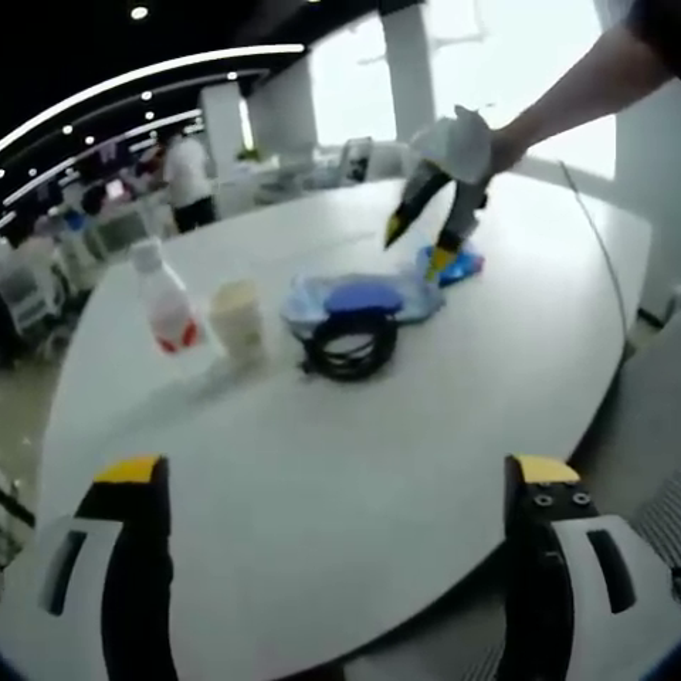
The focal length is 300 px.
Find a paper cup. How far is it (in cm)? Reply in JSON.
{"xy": [239, 321], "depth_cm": 31.1}
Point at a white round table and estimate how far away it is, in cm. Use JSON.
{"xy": [292, 483], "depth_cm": 22.8}
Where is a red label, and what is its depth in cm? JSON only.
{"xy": [187, 332], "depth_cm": 28.2}
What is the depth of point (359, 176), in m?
2.291
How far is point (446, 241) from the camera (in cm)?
31.8
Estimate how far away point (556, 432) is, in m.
0.220
